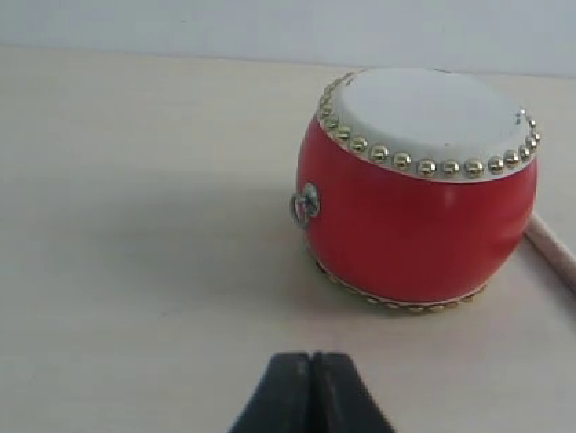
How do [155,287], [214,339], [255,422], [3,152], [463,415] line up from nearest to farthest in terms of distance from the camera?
[255,422] → [463,415] → [214,339] → [155,287] → [3,152]

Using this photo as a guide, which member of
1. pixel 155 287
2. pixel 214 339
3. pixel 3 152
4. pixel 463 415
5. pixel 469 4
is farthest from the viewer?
pixel 469 4

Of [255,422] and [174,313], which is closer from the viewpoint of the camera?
[255,422]

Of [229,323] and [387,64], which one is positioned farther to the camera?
[387,64]

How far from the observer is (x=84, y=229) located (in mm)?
440

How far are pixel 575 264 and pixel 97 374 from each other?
0.303m

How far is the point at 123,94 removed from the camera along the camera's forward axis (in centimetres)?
60.6

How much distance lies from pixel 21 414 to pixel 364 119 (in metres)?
0.221

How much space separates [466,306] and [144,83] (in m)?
0.370

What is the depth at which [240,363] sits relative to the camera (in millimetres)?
356

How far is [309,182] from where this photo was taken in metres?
0.380

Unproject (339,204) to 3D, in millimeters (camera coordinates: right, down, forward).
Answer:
(28, -6, 363)

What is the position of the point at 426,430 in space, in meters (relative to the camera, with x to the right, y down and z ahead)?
(0.068, 0.105, 0.330)

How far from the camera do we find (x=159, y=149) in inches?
20.94

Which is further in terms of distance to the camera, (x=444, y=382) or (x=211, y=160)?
(x=211, y=160)

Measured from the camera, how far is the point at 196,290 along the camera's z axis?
400mm

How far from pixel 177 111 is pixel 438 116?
0.932ft

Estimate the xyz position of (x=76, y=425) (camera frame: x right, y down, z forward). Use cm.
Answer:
(-9.7, 9.6, 31.8)

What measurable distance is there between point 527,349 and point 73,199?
12.05 inches

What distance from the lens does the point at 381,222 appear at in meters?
0.353

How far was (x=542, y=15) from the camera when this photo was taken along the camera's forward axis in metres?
0.682

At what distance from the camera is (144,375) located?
0.344 meters

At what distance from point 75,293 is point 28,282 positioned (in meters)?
0.029
